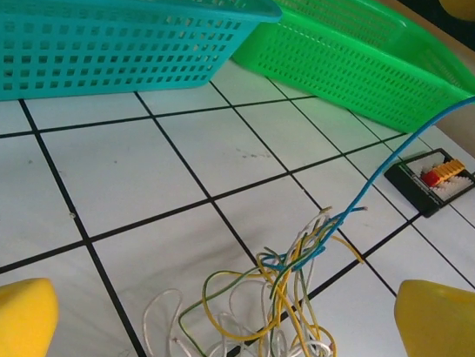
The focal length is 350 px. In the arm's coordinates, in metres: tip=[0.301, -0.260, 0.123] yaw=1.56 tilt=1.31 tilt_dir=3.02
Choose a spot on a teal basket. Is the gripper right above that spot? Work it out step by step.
Teal basket: at (35, 28)
Where the gripper would land: below the image
Offset right in the image ≈ -0.114 m
Offset up in the image ≈ 0.172 m
Image right, in the arm's axes = (cos(yaw), sin(yaw)) = (cos(1.56), sin(1.56)) = (0.011, 1.000)
Image up, in the arm's axes = (-sin(yaw), cos(yaw)) = (-1.000, 0.011)
Move = offset right × image right + offset up × image up = -0.114 × (0.011, 1.000) + 0.172 × (-1.000, 0.011) = (-0.173, -0.112) m
Goal = tip + move = (0.301, -0.260) + (-0.173, -0.112) = (0.128, -0.372) m
Length of the move = √((-0.173)² + (-0.112)²) = 0.206 m
Lined up (within 0.02 m)? 0.206 ≥ 0.02, so no
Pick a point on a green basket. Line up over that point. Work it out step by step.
Green basket: at (338, 47)
Where the gripper would land: below the image
Offset right in the image ≈ 0.150 m
Offset up in the image ≈ 0.341 m
Image right, in the arm's axes = (cos(yaw), sin(yaw)) = (cos(1.56), sin(1.56)) = (0.011, 1.000)
Image up, in the arm's axes = (-sin(yaw), cos(yaw)) = (-1.000, 0.011)
Move = offset right × image right + offset up × image up = 0.150 × (0.011, 1.000) + 0.341 × (-1.000, 0.011) = (-0.339, 0.154) m
Goal = tip + move = (0.301, -0.260) + (-0.339, 0.154) = (-0.038, -0.106) m
Length of the move = √((-0.339)² + 0.154²) = 0.372 m
Lined up before moving (within 0.02 m)? 0.372 ≥ 0.02, so no
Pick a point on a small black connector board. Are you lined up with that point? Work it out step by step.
Small black connector board: at (404, 173)
Where the gripper would land: below the image
Offset right in the image ≈ 0.257 m
Offset up in the image ≈ 0.239 m
Image right, in the arm's axes = (cos(yaw), sin(yaw)) = (cos(1.56), sin(1.56)) = (0.011, 1.000)
Image up, in the arm's axes = (-sin(yaw), cos(yaw)) = (-1.000, 0.011)
Move = offset right × image right + offset up × image up = 0.257 × (0.011, 1.000) + 0.239 × (-1.000, 0.011) = (-0.236, 0.260) m
Goal = tip + move = (0.301, -0.260) + (-0.236, 0.260) = (0.065, 0.000) m
Length of the move = √((-0.236)² + 0.260²) = 0.351 m
Lined up (within 0.02 m)? 0.351 ≥ 0.02, so no
